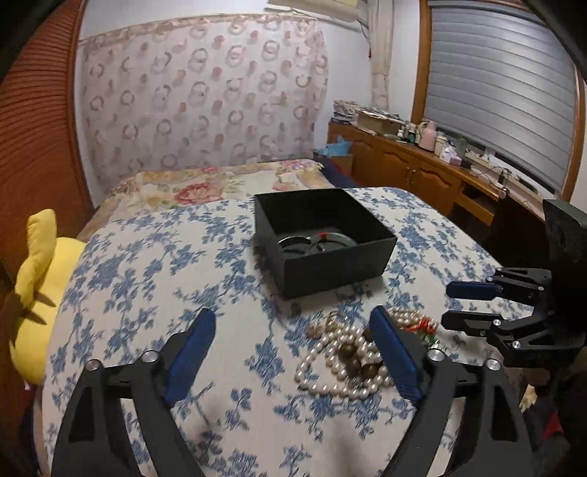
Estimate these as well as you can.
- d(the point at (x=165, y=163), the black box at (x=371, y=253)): 2.09 metres
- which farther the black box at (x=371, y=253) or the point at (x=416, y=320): The black box at (x=371, y=253)
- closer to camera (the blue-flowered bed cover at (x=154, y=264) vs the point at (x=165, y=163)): The blue-flowered bed cover at (x=154, y=264)
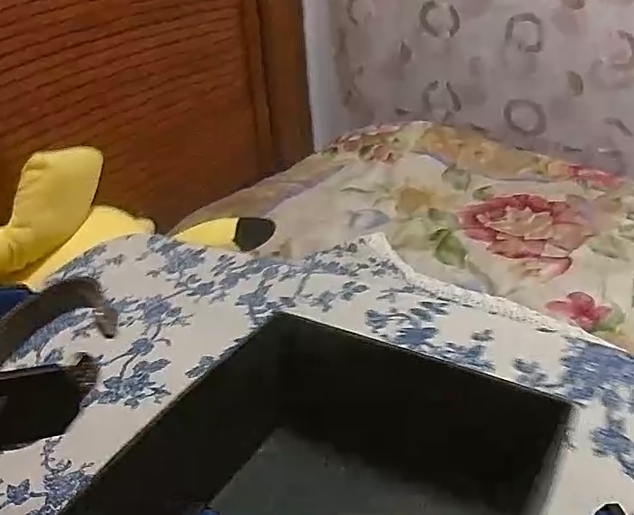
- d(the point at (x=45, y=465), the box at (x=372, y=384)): 0.18 metres
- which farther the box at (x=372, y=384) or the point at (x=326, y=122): The point at (x=326, y=122)
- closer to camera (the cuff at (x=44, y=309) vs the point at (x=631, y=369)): The cuff at (x=44, y=309)
